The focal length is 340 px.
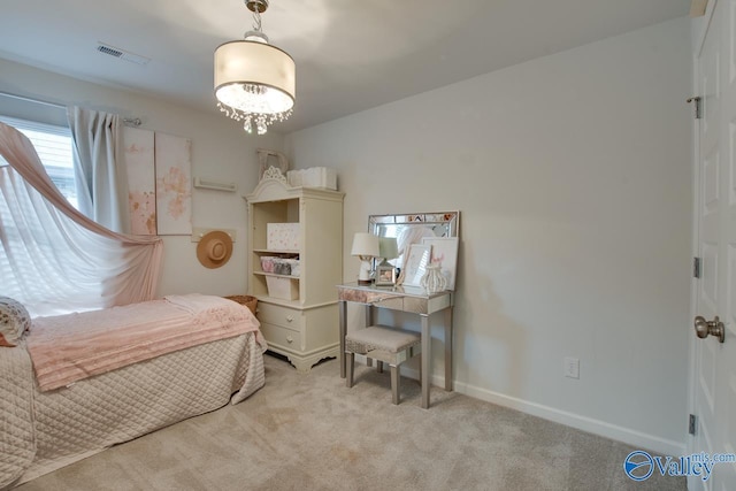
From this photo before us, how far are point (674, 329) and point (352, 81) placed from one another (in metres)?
2.57

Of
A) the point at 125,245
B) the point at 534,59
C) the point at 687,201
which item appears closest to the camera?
the point at 687,201

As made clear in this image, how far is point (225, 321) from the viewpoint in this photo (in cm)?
251

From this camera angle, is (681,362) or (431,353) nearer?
(681,362)

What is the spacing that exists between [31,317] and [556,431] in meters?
3.51

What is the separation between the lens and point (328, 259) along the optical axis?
330 centimetres

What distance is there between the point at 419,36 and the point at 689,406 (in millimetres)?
2477

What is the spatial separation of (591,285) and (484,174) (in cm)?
101

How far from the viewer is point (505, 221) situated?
2.40m

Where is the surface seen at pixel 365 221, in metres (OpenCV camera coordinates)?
(-0.03, -0.23, 3.24)

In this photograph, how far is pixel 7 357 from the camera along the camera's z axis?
168 cm

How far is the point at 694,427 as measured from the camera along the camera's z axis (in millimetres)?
1632

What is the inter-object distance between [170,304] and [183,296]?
0.31m

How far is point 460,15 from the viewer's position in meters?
1.82

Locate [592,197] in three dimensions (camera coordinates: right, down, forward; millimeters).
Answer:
(1358, -292, 2061)

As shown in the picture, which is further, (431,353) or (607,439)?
(431,353)

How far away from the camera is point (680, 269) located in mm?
1823

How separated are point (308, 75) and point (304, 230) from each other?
4.16 feet

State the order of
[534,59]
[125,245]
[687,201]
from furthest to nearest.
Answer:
1. [125,245]
2. [534,59]
3. [687,201]

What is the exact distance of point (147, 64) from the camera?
2369 mm

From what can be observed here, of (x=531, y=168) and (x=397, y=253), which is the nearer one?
(x=531, y=168)

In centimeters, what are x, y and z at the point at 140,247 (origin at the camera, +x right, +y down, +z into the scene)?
(-189, 2, 283)

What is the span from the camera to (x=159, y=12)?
1787mm
